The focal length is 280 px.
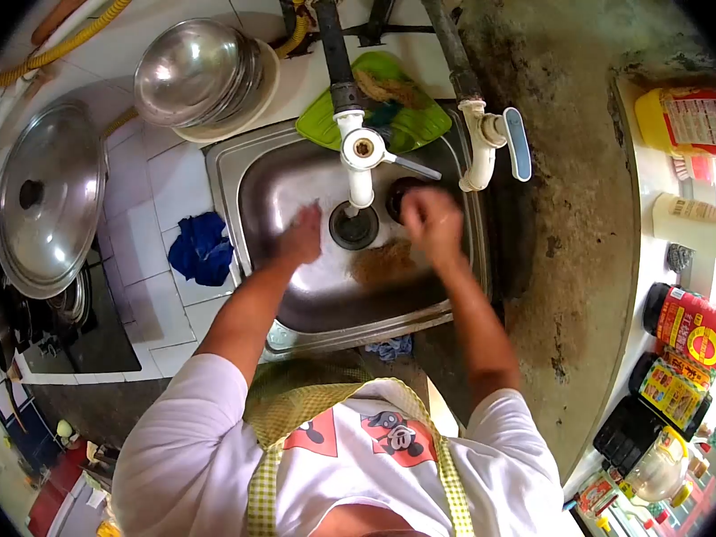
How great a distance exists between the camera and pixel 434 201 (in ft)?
1.120

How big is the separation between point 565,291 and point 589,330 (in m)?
0.069

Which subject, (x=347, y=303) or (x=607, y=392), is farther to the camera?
(x=347, y=303)

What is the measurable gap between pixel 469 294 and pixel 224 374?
321 millimetres

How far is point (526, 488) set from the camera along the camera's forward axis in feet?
0.462

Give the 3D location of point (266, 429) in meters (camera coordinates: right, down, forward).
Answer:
(-0.085, 0.148, 0.212)

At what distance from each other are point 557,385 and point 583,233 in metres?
0.256

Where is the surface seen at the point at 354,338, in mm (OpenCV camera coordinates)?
(-7, 129, 500)

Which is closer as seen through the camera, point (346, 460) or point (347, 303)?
point (346, 460)

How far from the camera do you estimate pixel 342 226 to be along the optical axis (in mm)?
622

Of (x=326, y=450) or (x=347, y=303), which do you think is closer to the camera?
(x=326, y=450)

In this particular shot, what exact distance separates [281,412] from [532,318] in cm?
42.0

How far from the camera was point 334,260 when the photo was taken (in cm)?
61.9

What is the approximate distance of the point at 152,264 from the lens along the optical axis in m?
0.434

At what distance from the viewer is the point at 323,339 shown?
1.626 ft

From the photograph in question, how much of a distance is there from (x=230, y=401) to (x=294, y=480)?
0.094m

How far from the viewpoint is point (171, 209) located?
425 millimetres

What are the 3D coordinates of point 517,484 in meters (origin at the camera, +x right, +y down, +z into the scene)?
(0.137, 0.182, 0.148)

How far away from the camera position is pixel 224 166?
1.371 ft

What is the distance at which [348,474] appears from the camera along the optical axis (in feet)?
0.631

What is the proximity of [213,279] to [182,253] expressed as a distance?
0.079 meters
